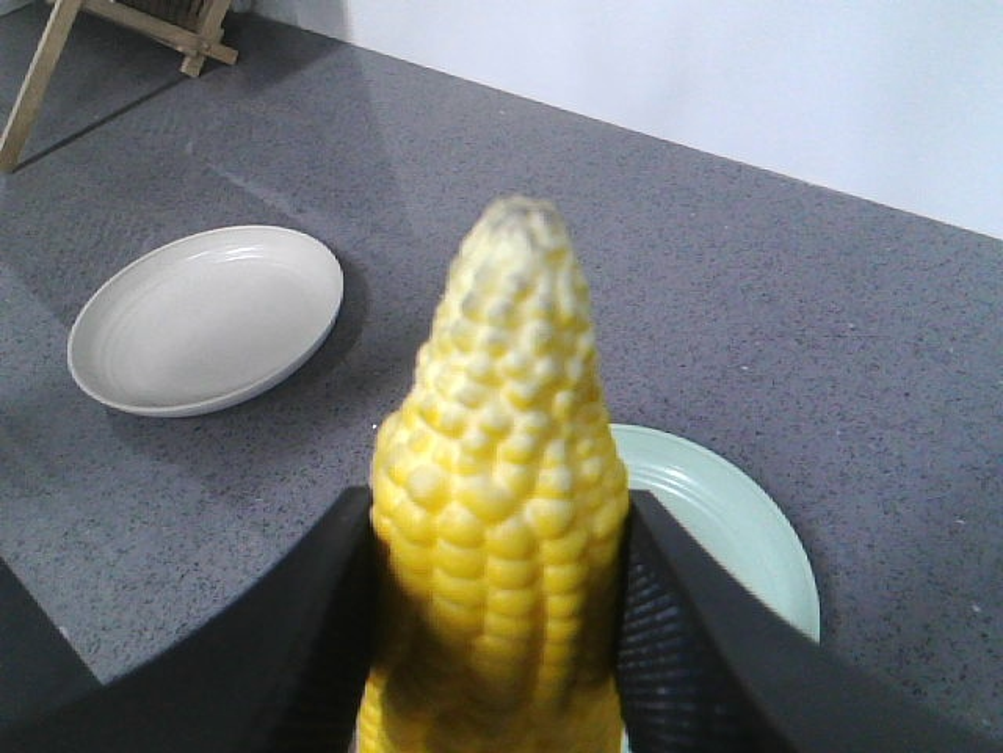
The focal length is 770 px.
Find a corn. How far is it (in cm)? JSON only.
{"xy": [499, 477], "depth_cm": 9.8}
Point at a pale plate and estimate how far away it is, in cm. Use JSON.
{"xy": [224, 309], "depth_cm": 60.8}
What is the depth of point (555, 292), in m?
0.10
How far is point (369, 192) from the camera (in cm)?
71.3
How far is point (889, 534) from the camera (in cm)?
42.0
